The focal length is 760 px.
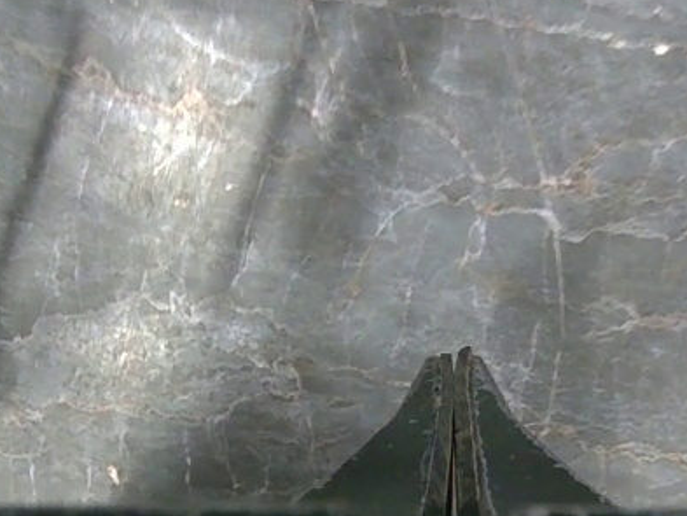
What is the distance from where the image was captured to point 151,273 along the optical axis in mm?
190

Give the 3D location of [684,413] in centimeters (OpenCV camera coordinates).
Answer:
(8.5, 3.9, 17.6)

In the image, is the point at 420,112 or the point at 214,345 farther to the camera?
the point at 214,345

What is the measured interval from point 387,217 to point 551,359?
0.053 m

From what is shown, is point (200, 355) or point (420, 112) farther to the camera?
point (200, 355)

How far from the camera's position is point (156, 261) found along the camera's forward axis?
0.621ft

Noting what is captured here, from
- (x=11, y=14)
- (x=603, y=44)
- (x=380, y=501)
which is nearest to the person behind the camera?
(x=380, y=501)

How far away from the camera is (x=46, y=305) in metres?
0.197

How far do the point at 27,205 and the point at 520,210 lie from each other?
0.380 feet

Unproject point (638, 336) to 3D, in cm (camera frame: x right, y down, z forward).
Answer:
(7.2, 1.9, 17.4)

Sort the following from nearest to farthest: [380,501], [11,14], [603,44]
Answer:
[380,501] → [603,44] → [11,14]

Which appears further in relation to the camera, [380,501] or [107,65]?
[107,65]

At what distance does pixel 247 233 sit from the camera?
0.605ft

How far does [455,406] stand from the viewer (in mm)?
112

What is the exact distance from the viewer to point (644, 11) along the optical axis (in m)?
0.159

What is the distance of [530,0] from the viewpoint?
0.162 metres

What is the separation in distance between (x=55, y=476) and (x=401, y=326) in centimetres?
10.0

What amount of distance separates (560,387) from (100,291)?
114mm

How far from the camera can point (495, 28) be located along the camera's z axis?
165mm

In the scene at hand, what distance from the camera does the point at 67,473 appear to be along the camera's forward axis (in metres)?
0.206

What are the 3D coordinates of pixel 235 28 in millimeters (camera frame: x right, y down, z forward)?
(-23, -50, 174)
